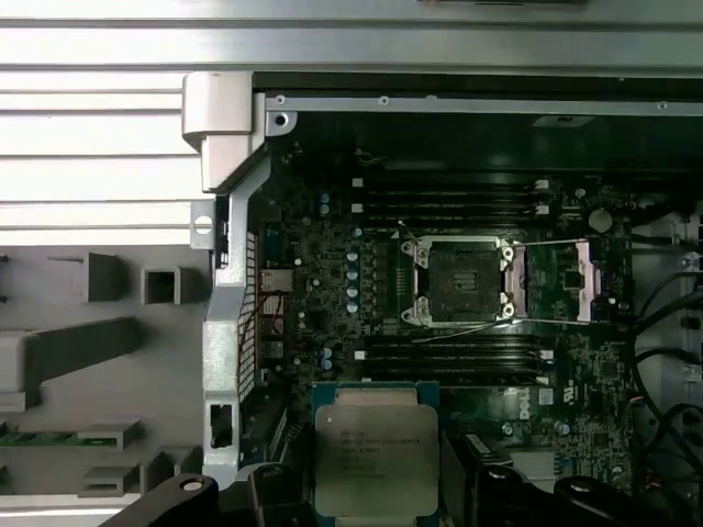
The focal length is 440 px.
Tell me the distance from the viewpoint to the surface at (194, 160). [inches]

14.8 in

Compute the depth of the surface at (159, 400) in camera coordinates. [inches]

14.3 in

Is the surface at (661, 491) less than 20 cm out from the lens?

no

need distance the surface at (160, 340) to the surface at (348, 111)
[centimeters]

26.1 cm

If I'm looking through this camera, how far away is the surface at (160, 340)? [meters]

0.365 m

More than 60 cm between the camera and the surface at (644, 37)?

no

